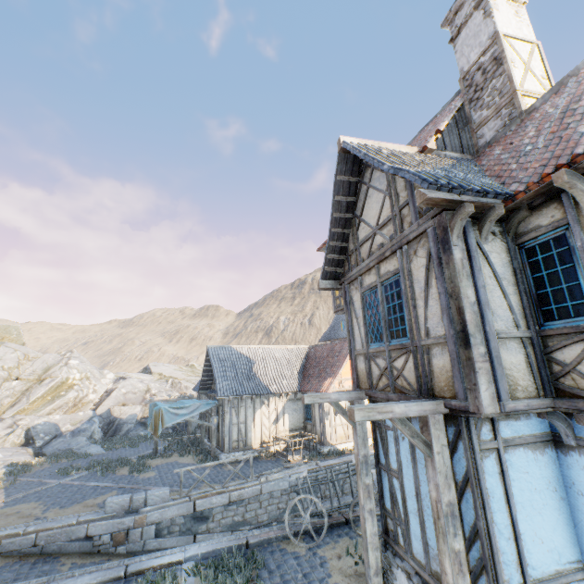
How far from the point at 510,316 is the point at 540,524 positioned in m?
3.03

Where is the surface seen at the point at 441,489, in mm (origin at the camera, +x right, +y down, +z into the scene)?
(2149, 2825, 4240)

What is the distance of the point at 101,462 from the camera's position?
54.3 feet

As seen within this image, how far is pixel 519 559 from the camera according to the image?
409 centimetres

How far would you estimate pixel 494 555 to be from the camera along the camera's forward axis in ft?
13.1

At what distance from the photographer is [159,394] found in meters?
29.4

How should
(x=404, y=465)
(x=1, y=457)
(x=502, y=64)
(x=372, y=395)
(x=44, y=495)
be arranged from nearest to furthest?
(x=404, y=465) → (x=372, y=395) → (x=502, y=64) → (x=44, y=495) → (x=1, y=457)

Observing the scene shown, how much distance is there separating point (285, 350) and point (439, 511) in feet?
58.0

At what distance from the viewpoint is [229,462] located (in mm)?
15995

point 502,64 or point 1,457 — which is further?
point 1,457

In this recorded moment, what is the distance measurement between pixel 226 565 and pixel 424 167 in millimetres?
9983

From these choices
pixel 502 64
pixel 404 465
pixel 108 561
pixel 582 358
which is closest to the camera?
pixel 582 358

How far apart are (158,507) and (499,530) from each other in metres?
11.2

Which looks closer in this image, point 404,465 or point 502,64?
point 404,465

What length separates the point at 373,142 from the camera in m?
7.34

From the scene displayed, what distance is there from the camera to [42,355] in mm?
29303

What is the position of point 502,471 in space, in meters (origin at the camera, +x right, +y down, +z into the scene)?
(3.10, 2.65, 4.37)

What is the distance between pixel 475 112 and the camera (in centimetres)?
798

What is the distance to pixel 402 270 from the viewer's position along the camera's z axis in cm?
568

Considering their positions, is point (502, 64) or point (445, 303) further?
point (502, 64)

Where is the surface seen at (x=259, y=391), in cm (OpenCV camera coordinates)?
(-192, 596, 1764)

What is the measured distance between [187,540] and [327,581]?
266 inches

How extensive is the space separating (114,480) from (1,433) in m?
13.1
